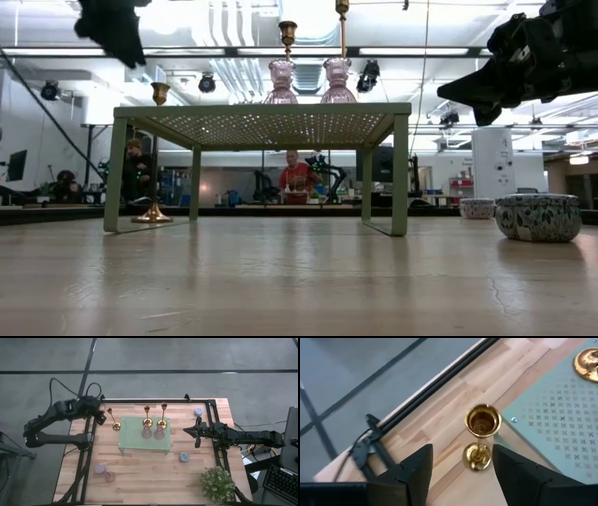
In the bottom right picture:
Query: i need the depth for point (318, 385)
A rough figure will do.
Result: Looks like 1.7 m.
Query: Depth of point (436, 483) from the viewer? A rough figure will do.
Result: It's roughly 0.4 m from the lens.
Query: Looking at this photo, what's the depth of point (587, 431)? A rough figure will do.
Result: Roughly 0.2 m from the viewpoint.
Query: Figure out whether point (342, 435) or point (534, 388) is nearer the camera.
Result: Point (534, 388) is nearer the lens.
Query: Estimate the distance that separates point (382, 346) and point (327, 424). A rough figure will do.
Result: I get 1.0 m.
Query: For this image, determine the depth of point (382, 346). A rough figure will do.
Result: 1.7 m, roughly.
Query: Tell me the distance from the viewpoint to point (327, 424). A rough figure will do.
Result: Maybe 1.5 m.
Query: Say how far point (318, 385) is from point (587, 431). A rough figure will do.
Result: My estimate is 2.2 m.
